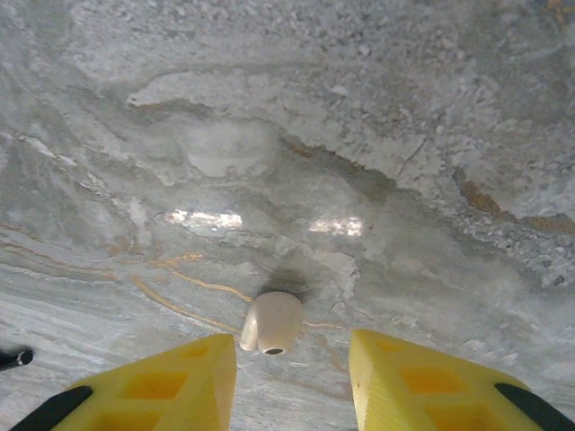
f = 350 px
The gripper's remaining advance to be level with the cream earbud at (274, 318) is 1.2 centimeters.
